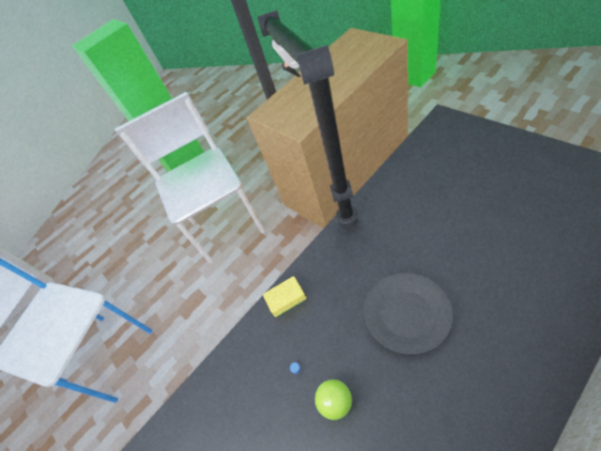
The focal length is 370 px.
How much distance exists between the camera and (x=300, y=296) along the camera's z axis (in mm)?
1034

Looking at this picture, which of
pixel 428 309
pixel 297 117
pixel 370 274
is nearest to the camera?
pixel 428 309

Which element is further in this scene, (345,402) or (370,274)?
(370,274)

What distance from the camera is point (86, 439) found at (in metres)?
1.883

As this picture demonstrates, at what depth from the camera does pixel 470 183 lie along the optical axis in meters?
1.159

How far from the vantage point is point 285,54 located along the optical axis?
3.615 feet

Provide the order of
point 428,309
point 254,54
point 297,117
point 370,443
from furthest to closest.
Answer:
point 254,54
point 297,117
point 428,309
point 370,443

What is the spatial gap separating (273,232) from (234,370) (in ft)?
4.643

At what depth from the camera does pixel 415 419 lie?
831mm

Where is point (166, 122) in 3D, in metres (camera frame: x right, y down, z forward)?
(-0.728, -0.559, 2.008)

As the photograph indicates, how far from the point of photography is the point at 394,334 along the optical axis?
945 millimetres

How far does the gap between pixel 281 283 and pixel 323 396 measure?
0.367 metres

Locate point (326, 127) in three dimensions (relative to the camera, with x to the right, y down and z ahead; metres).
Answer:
(0.056, -0.212, 0.796)

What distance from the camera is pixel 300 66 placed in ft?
2.136

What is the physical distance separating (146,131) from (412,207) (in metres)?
1.509

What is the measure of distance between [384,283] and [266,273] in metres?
1.269

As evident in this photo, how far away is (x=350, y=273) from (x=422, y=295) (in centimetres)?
20.5

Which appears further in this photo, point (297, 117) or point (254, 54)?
point (254, 54)

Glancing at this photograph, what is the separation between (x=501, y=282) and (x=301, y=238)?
1426mm

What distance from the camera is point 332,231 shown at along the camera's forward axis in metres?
1.178

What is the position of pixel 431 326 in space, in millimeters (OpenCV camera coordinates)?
(331, 255, 933)

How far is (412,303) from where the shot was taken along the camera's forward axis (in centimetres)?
98.1
